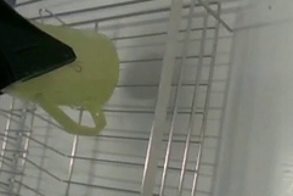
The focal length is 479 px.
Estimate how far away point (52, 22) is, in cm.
70.8
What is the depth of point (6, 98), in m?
0.746
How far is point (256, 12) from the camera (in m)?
0.493
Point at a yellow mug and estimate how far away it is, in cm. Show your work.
Position in the image: (67, 69)
Edges: (51, 118), (91, 31)
Apparent size = sqrt((91 - 51)^2 + (118 - 31)^2) = 96 px
Physical size: about 9.9 cm
Distance from the camera = focal length * physical size / apparent size = 479 * 9.9 / 96 = 49.4 cm
